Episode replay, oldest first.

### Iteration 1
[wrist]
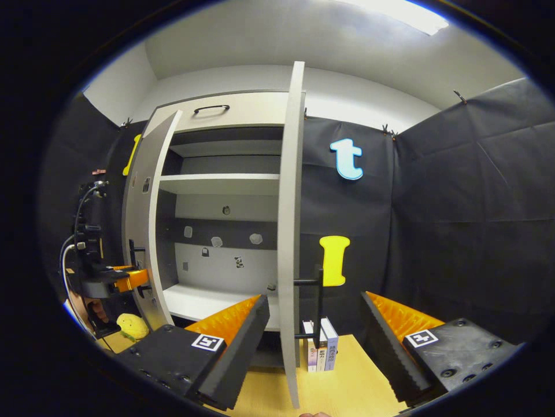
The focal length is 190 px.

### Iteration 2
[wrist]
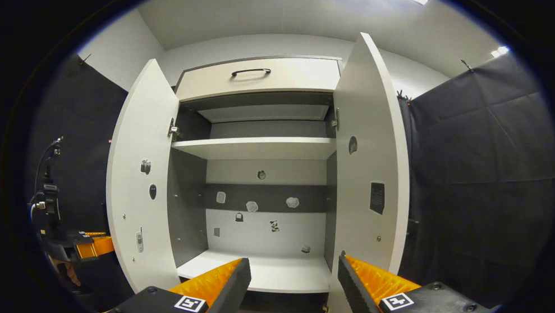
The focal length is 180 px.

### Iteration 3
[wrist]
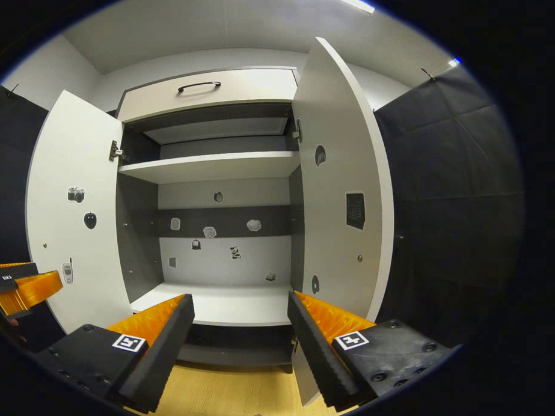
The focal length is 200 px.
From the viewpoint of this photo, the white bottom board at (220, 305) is 53.2 cm away.
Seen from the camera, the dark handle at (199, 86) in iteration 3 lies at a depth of 41.6 cm.
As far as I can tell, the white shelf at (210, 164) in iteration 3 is 50.4 cm from the camera.
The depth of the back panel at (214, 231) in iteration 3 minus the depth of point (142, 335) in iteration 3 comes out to 69.0 cm.
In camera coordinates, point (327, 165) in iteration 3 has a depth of 29.5 cm.
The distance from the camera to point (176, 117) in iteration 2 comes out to 55.1 cm.
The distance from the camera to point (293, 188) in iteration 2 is 78.2 cm.
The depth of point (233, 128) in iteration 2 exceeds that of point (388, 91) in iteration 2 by 67.2 cm.
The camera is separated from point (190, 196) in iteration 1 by 84.1 cm.
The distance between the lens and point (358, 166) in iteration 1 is 100.9 cm.
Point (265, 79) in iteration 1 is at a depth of 123.6 cm.
